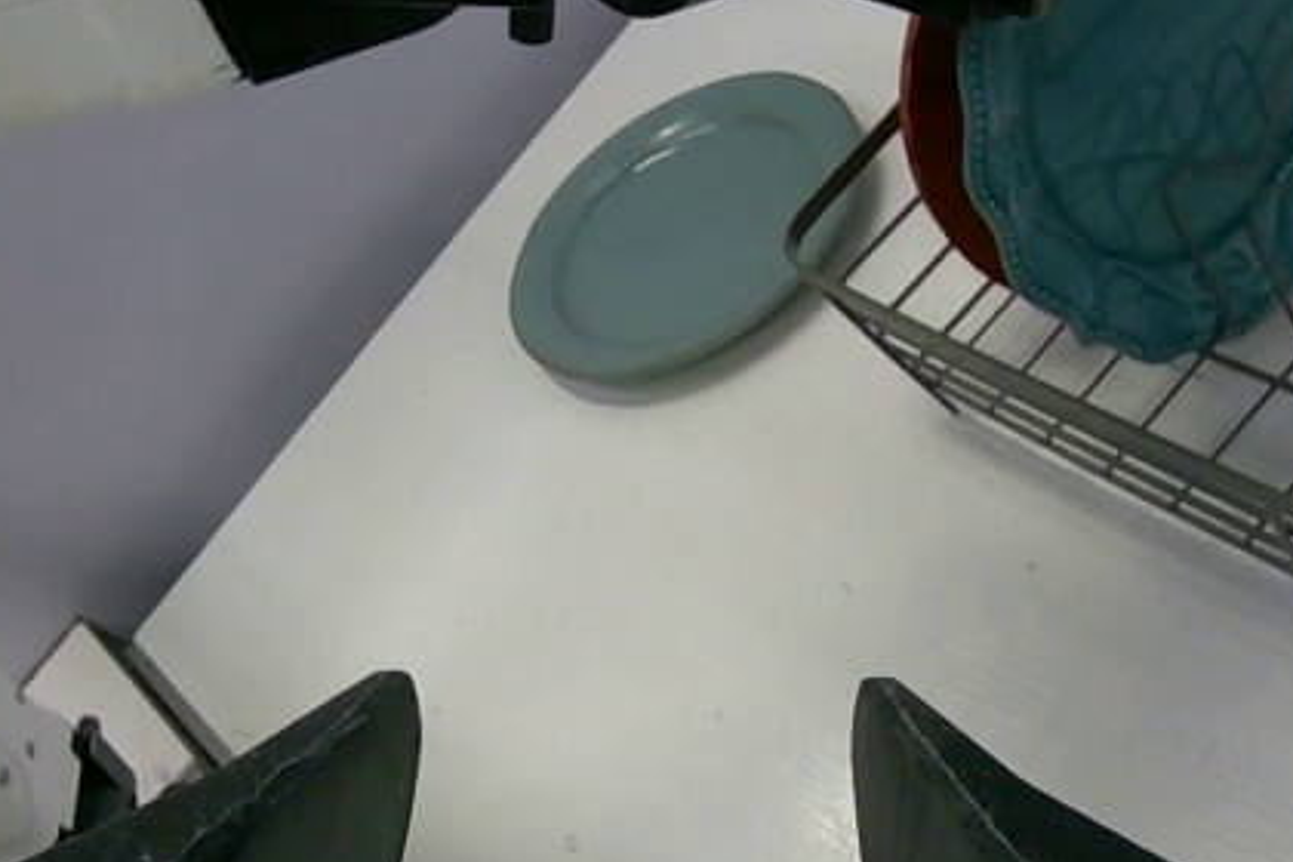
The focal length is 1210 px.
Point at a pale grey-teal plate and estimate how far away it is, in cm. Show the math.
Position in the image: (654, 263)
Endpoints: (520, 341), (853, 119)
Apparent size = sqrt((853 - 520)^2 + (341 - 119)^2) = 400 px
Actual size: about 21.9 cm
Depth = focal length * actual size / apparent size = 1210 * 21.9 / 400 = 66.2 cm
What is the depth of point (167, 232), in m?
0.747
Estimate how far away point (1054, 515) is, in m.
0.479
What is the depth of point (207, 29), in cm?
23.7
